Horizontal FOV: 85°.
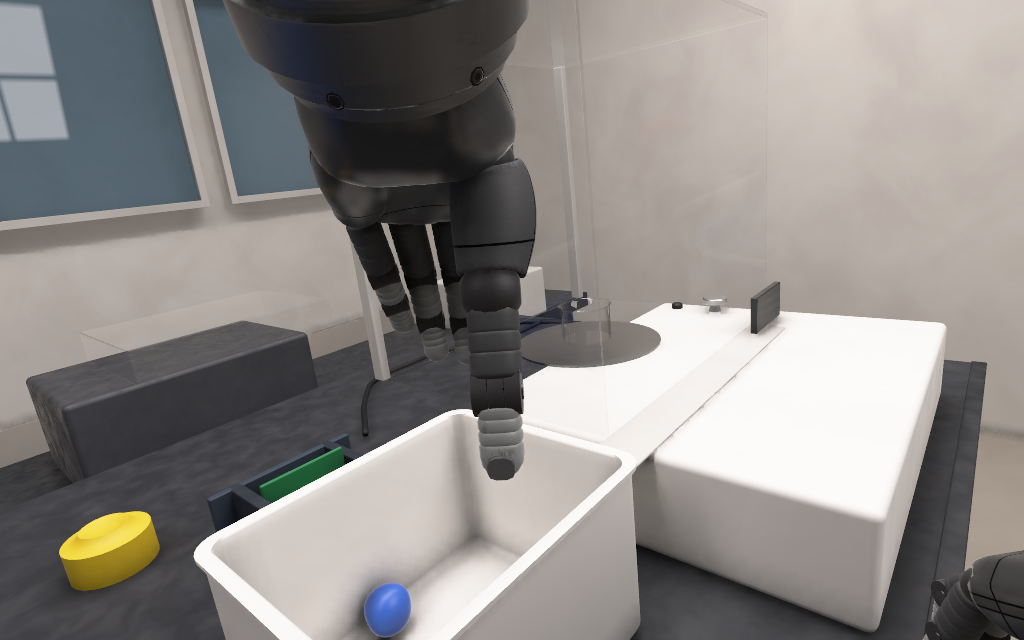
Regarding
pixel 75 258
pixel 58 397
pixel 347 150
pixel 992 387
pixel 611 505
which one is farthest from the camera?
pixel 992 387

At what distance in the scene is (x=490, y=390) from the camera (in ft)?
0.513

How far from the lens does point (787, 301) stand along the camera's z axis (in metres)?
2.644

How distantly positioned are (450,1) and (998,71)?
268.1 centimetres

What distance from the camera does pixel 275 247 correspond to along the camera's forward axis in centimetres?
265.9

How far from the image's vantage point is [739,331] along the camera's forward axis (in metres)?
0.987

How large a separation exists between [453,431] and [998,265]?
2.428 metres

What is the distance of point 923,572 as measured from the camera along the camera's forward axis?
0.579 metres

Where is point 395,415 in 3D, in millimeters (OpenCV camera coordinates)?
(-234, 192, 1122)

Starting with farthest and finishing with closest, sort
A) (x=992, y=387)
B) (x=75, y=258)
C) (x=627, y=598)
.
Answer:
(x=992, y=387)
(x=75, y=258)
(x=627, y=598)

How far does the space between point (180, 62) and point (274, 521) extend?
246.2cm

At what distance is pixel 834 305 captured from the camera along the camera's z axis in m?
2.518

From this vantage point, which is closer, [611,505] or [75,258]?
[611,505]

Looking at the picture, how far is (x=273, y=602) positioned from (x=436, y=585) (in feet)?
0.609

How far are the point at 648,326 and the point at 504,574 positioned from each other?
0.759 meters

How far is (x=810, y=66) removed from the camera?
233.6 centimetres

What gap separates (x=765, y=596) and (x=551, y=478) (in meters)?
0.247

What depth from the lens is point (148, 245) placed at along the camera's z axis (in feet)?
7.418

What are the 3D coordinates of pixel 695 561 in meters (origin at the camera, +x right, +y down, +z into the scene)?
(0.201, 0.265, 0.613)

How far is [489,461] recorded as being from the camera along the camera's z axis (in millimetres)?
156

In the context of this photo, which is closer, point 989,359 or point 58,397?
point 58,397

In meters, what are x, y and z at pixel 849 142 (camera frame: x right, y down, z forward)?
(1.399, -0.736, 2.318)

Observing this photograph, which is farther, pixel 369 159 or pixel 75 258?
pixel 75 258
